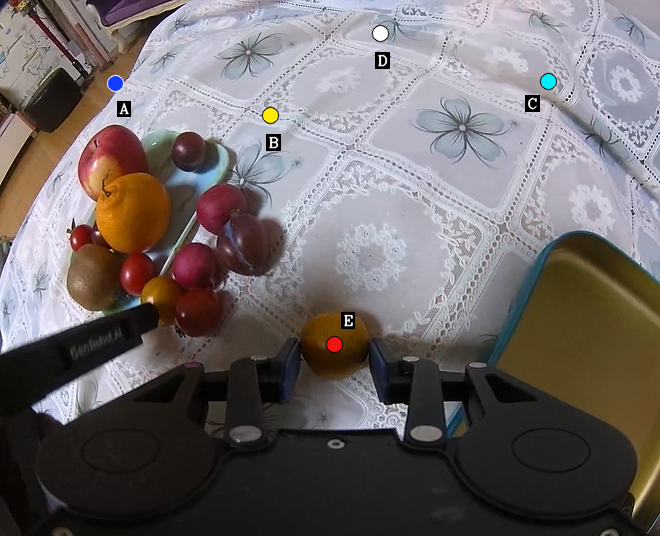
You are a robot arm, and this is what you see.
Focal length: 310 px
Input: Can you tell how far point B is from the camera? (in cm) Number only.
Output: 24.6
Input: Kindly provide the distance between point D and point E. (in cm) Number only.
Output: 30.9
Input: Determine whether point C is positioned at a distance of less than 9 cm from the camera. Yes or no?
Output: No
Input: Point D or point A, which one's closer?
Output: point D
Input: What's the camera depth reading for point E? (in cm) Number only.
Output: 12.5
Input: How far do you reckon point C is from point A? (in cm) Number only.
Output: 200.1
